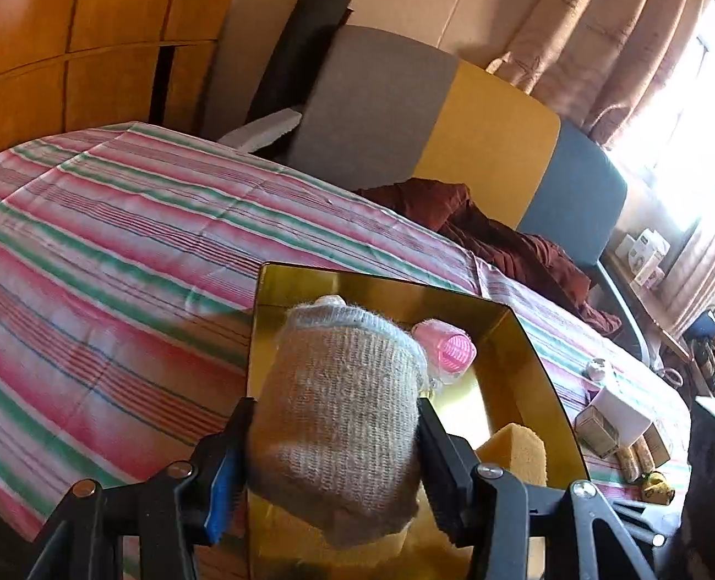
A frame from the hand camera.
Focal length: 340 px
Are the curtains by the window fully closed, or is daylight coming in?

Daylight is coming in

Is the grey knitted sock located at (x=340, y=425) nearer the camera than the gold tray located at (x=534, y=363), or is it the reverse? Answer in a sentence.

I'd say the grey knitted sock.

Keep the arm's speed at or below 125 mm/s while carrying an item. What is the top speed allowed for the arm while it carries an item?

125 mm/s

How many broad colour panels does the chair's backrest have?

Three

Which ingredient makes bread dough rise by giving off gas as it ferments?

Yeast

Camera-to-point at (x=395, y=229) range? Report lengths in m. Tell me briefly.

Roughly 0.51 m.

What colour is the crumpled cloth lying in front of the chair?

Dark reddish brown

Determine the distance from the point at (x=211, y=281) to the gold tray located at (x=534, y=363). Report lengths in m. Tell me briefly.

0.33 m or so.

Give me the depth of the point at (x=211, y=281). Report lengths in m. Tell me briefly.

About 0.31 m from the camera.

